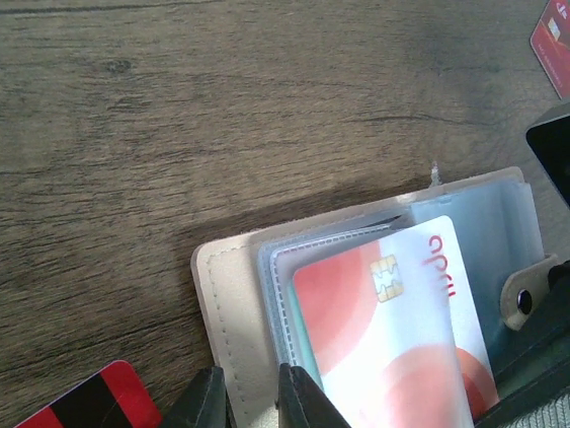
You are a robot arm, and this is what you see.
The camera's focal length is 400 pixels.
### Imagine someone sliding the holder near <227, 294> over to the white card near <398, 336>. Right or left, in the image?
Right

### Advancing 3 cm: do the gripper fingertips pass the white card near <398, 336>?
Yes

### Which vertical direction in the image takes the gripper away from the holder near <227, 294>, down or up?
Down

